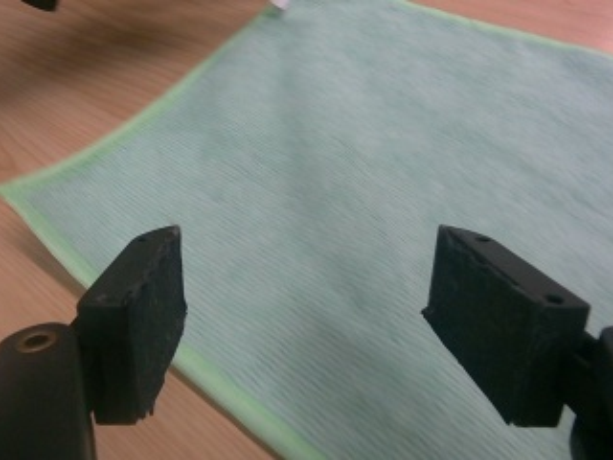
Question: What is the distance between the camera and the towel at (x=403, y=144)?
Answer: ~19.7 cm.

Question: From the camera, how far is pixel (x=309, y=299)?
Answer: ~15.0 cm.

Question: Now determine: pixel (x=573, y=194) or pixel (x=152, y=94), which is farther from the camera?
Answer: Pixel (x=152, y=94).

Question: Which has the larger depth value, pixel (x=251, y=253) or pixel (x=202, y=380)?
Answer: Pixel (x=251, y=253).

Question: Does the gap between the lens and pixel (x=372, y=135) exceed 9.9 cm? Reply YES or NO.
Answer: YES.

Question: So is pixel (x=320, y=359) further from the camera than 25 cm, would you say? Reply YES or NO.
Answer: NO.

Question: What is the Euclidean distance between pixel (x=372, y=135) and the towel at (x=403, y=144)?
Answer: ~1.5 cm.

